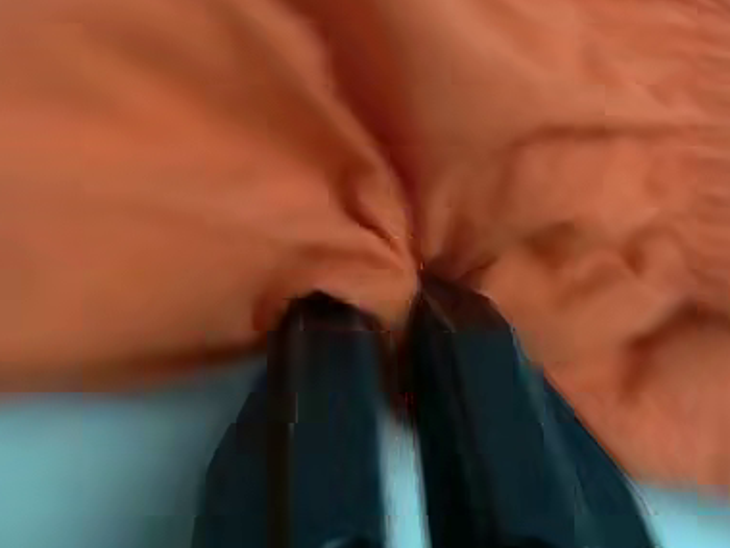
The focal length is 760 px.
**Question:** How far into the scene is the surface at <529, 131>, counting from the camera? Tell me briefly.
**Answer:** I'd say 10.2 centimeters.

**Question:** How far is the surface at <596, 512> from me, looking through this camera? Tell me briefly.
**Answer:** It's about 6.6 centimeters away.

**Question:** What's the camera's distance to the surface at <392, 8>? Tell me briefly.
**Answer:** 9.0 centimeters.

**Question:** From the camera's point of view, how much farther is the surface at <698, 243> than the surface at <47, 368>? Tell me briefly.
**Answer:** The surface at <698, 243> is 4.8 centimeters farther back.

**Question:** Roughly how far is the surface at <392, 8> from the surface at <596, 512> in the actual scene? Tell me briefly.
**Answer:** Around 5.9 centimeters.

